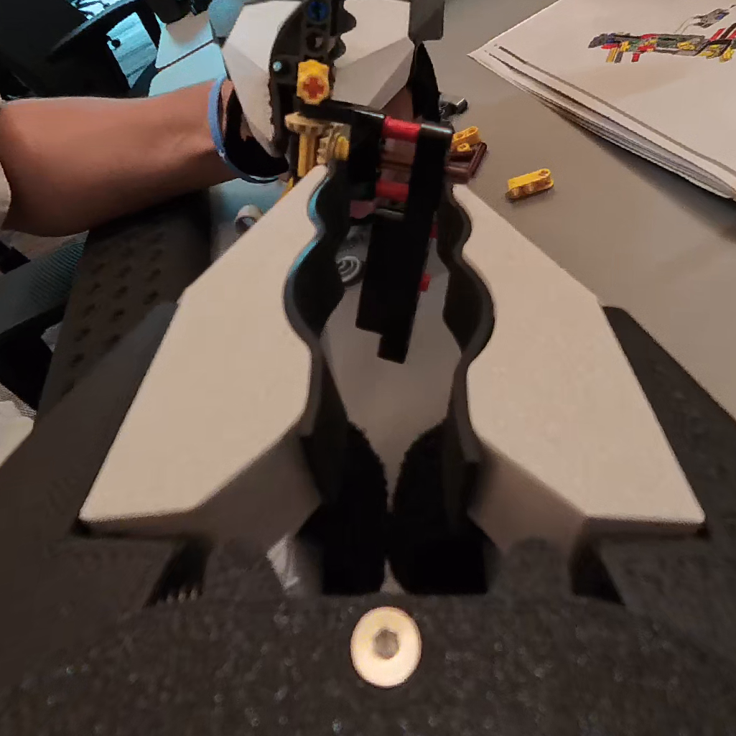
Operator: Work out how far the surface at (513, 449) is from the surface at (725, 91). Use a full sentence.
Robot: Measured point to point, the surface at (513, 449) and the surface at (725, 91) are 27.3 cm apart.
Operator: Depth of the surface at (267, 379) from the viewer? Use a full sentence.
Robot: From the look of it, the surface at (267, 379) is 8.4 cm from the camera.
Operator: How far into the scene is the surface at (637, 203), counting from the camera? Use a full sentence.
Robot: In camera coordinates, the surface at (637, 203) has a depth of 24.8 cm.
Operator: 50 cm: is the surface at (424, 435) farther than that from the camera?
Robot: no
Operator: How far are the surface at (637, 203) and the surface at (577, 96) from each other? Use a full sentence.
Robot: The surface at (637, 203) and the surface at (577, 96) sit about 8.9 cm from each other.
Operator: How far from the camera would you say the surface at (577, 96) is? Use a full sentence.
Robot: The z-distance from the camera to the surface at (577, 96) is 29.3 cm.
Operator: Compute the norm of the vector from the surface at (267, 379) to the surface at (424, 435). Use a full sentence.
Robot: The distance of the surface at (267, 379) from the surface at (424, 435) is about 15.8 cm.
